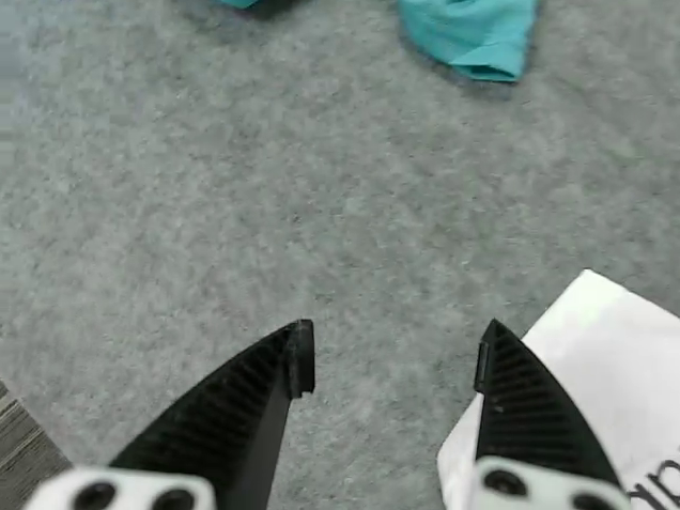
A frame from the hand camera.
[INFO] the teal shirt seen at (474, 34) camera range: 22.0 centimetres
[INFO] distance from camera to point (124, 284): 23.8 centimetres
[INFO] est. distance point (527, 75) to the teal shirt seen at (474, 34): 3.5 centimetres
